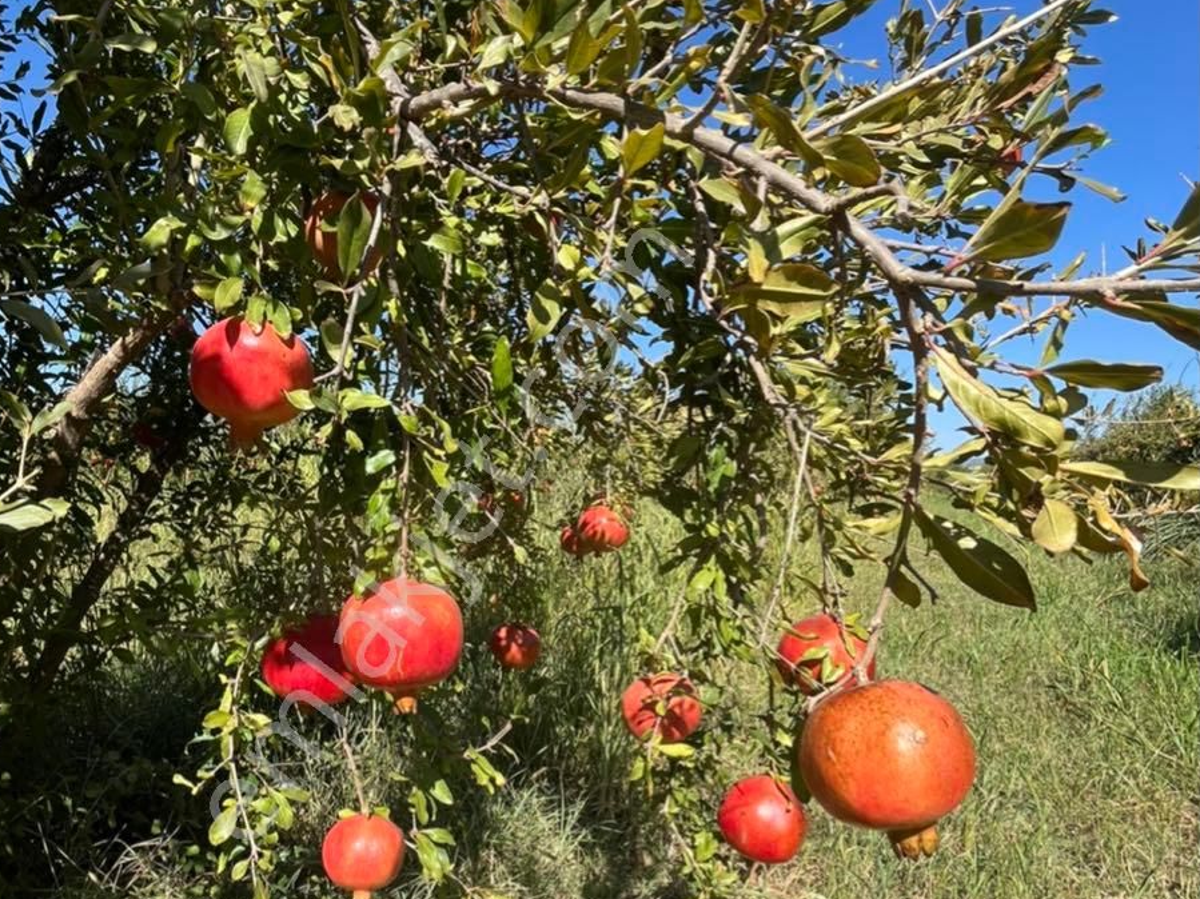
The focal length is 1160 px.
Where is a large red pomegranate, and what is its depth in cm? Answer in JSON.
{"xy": [888, 760], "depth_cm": 59.9}
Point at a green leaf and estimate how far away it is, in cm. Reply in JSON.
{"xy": [996, 407], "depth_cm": 50.8}
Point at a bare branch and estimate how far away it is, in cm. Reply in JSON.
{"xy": [911, 472], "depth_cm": 54.1}
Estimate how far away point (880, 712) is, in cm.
61.1
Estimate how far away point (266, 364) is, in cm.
71.2
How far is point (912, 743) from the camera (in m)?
0.599
